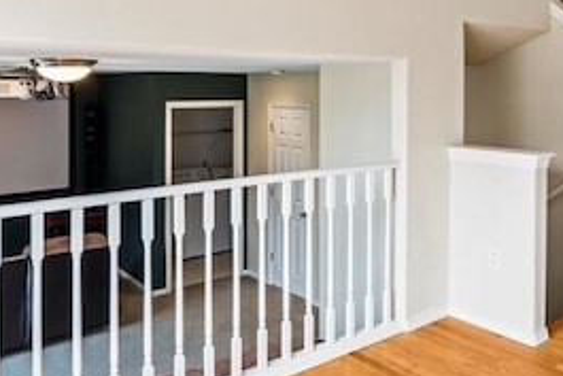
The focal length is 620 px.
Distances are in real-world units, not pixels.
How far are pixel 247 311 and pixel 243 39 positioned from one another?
4.26 metres

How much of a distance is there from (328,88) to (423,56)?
114 cm

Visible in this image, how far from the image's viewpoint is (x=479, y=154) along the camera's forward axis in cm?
314

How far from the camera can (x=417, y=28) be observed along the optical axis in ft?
9.96

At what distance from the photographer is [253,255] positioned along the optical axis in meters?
6.97

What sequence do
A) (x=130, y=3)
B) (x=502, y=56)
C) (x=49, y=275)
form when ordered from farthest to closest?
(x=49, y=275)
(x=502, y=56)
(x=130, y=3)

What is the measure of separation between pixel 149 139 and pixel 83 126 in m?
0.94

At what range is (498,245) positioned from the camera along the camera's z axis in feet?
10.3

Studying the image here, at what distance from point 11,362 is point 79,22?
14.9ft

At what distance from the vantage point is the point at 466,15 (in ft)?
10.5

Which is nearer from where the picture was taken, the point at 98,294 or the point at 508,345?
the point at 508,345

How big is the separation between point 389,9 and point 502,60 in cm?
151

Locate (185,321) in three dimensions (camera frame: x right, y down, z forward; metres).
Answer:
(-0.86, 1.25, 6.54)

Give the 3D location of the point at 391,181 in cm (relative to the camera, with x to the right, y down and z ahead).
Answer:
(59, -4, 318)

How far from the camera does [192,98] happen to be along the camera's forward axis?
7.08 meters

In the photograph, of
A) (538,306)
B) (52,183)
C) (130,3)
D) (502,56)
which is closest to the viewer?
(130,3)

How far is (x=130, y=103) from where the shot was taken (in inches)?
288

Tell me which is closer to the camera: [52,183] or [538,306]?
[538,306]

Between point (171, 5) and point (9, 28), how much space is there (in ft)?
1.79

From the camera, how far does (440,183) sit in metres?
3.30

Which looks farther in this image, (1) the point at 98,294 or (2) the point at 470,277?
(1) the point at 98,294

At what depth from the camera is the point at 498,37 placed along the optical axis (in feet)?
11.9

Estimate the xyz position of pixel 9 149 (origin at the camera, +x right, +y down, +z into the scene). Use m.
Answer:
(-2.76, -0.46, 7.02)
